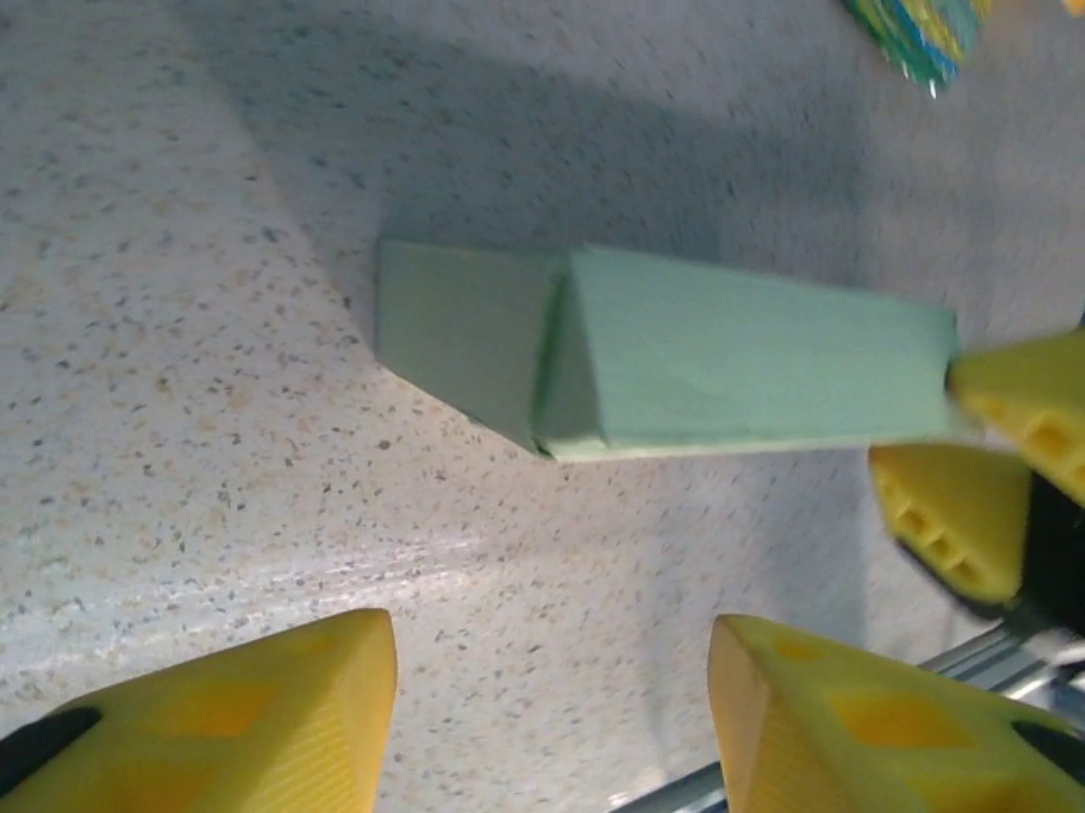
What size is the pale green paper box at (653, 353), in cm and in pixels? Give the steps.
True size ≈ 17.2 cm
Opposite edges: (379, 349), (949, 359)
Apparent size = √((949 - 379)² + (359 - 349)²) = 570 px
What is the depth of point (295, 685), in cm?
6.9
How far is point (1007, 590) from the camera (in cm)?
21.0
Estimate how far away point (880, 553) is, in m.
0.401
